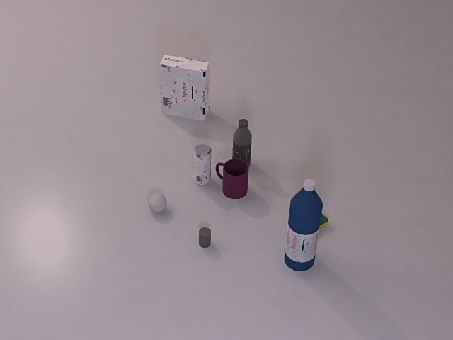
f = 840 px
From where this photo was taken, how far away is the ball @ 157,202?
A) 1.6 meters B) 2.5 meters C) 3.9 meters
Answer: B
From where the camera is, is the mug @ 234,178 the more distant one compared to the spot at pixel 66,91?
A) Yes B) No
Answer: B
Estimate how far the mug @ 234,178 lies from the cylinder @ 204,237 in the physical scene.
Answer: 0.2 meters
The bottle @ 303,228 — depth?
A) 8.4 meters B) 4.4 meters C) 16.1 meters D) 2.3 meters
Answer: D
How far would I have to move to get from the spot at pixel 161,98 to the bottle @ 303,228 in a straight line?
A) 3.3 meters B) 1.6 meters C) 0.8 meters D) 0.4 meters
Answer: C
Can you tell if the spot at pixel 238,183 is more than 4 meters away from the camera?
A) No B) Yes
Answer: A
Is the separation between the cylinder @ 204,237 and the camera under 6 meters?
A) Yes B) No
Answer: A
